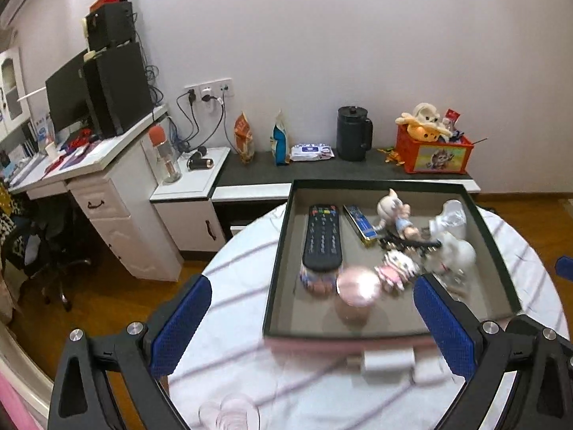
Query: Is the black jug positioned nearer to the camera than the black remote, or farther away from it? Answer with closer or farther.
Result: farther
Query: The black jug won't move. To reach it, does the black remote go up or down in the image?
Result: up
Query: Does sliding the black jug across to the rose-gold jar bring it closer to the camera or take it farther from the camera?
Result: closer
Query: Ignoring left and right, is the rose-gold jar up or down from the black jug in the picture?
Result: down
